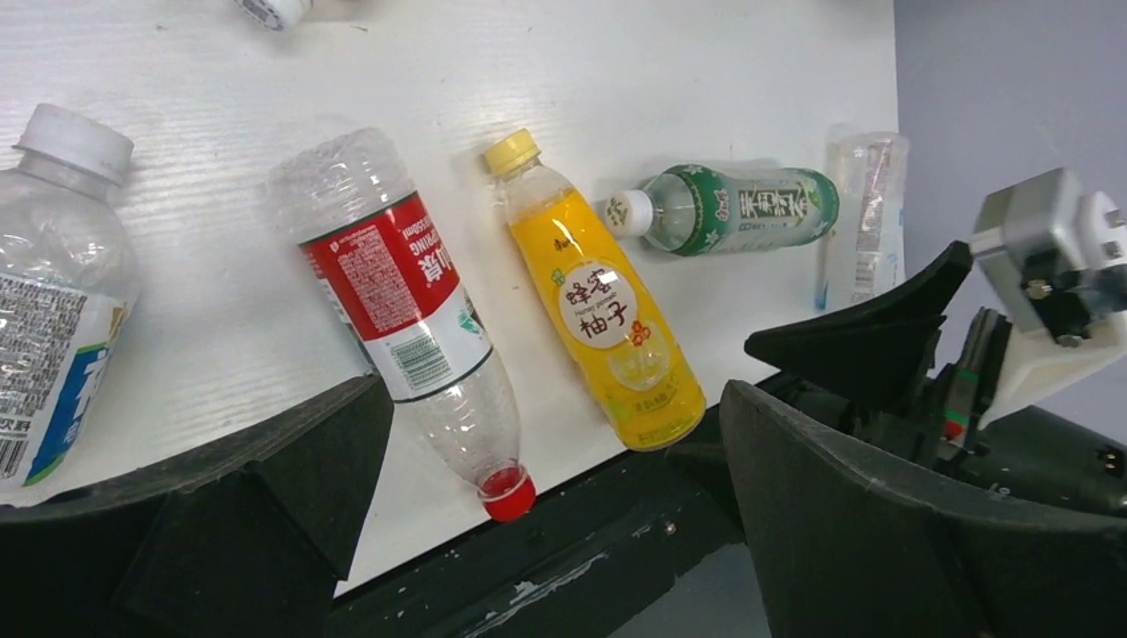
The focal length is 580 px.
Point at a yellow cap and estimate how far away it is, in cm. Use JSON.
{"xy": [514, 149], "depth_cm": 33.0}
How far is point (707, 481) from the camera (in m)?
0.27
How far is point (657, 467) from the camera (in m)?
0.47
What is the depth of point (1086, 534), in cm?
4.3
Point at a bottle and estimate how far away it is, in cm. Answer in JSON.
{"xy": [600, 306], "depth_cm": 34.5}
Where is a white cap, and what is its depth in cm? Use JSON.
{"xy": [64, 136], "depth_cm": 20.6}
